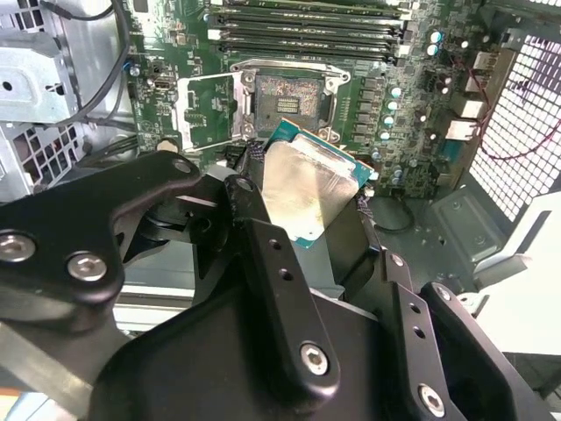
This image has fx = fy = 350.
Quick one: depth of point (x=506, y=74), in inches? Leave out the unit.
10.2

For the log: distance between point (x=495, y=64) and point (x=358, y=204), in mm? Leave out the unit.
221

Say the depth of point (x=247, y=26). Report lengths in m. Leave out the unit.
0.273

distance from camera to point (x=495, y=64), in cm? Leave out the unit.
27.1

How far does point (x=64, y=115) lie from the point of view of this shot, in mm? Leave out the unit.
238

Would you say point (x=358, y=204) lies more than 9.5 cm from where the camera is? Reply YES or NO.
YES

